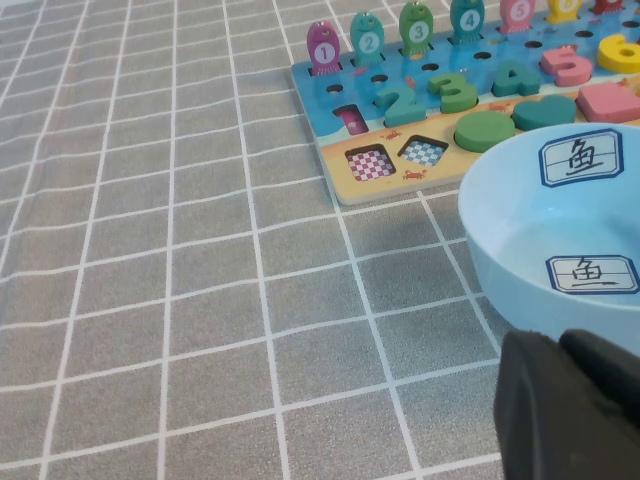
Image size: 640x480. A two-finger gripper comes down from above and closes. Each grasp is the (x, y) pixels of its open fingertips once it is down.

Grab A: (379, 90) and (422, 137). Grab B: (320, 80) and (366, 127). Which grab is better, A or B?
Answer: A

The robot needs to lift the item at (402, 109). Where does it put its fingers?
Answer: [[372, 89], [426, 140]]

